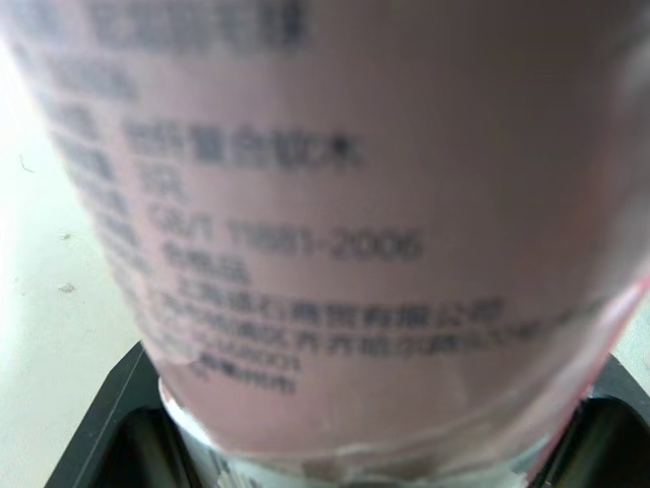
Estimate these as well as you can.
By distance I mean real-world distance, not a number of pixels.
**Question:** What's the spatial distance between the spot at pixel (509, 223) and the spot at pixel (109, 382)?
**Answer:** 6.6 cm

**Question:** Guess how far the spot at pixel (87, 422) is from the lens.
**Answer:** 5.8 cm

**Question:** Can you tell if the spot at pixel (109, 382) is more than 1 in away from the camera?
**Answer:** yes

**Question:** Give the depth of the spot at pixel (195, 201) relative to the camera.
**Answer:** 5.1 cm

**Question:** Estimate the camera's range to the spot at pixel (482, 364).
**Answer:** 5.4 cm

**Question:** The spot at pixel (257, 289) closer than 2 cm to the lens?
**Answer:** no

